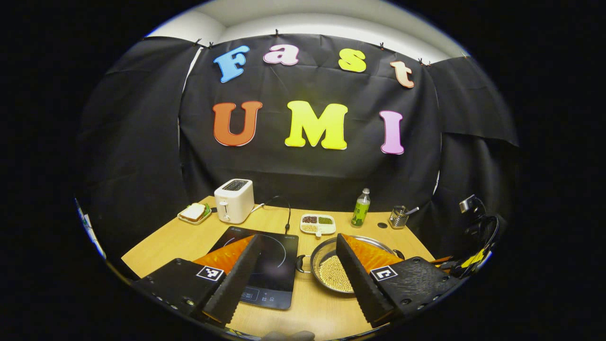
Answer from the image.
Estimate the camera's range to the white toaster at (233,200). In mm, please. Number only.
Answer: 545
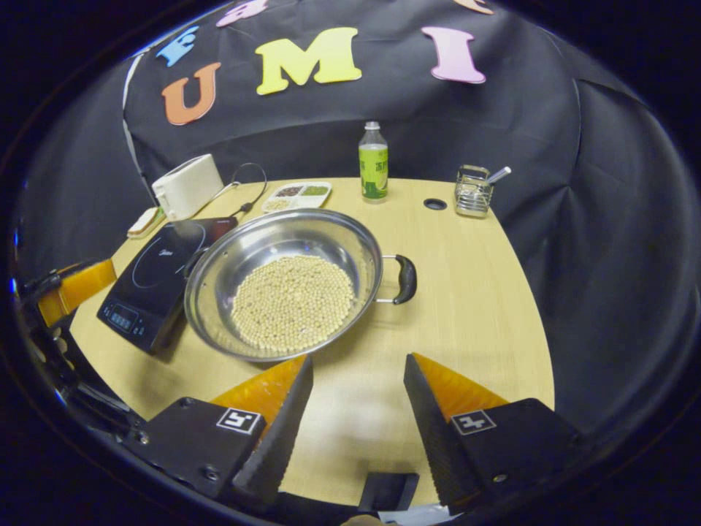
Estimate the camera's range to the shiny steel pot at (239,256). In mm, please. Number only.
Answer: 365
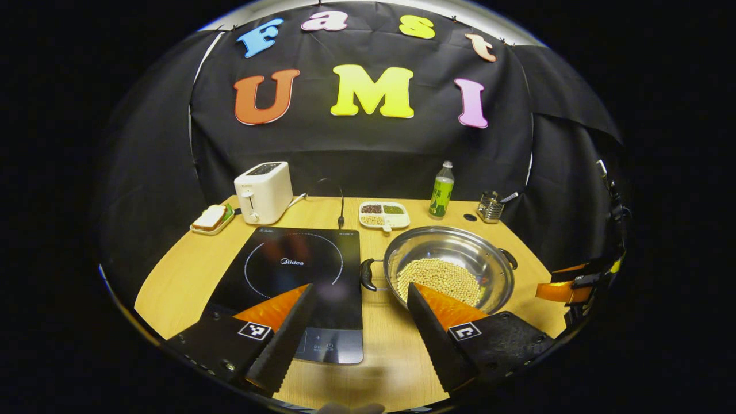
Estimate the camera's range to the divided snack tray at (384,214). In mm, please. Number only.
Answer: 572
